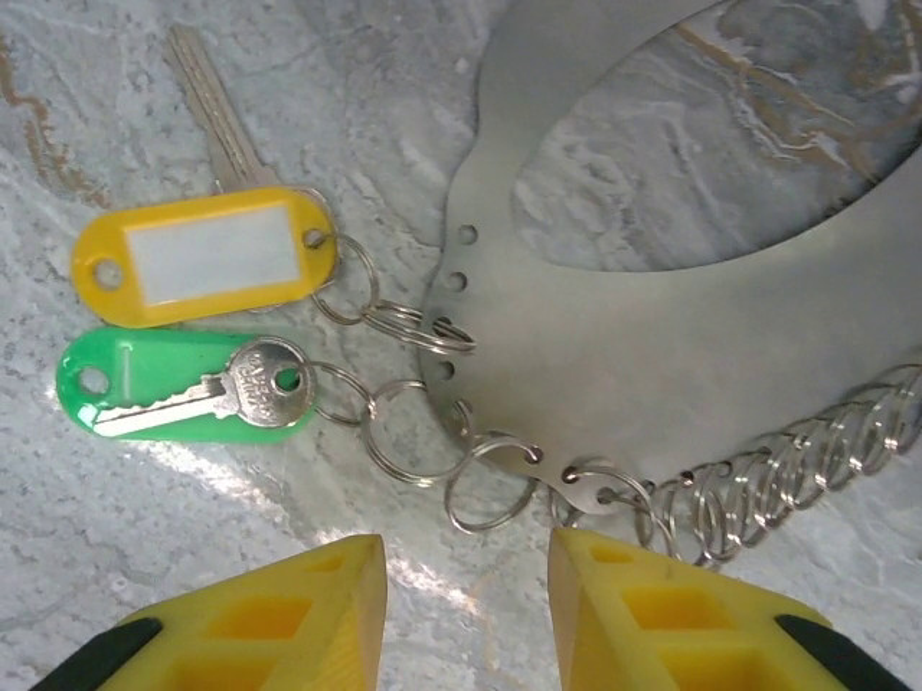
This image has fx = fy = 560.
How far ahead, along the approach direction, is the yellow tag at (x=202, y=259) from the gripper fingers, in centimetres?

The yellow tag at (x=202, y=259): 3.5 cm.

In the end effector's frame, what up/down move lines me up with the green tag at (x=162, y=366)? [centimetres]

It's 2.2 cm up in the gripper's frame.

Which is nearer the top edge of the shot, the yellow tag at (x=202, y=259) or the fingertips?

The yellow tag at (x=202, y=259) is closer to the top edge than the fingertips.

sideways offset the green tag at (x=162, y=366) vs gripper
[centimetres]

6.0 cm left, approximately.

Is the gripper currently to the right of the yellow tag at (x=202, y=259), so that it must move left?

Yes.

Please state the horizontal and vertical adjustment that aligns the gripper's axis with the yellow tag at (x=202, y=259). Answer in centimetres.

It's 5.1 cm left and 4.1 cm up.

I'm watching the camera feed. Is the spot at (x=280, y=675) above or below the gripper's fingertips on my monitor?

The spot at (x=280, y=675) appears below the gripper's fingertips in the image.

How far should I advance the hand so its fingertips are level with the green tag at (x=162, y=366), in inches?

The green tag at (x=162, y=366) is 1.1 in ahead.

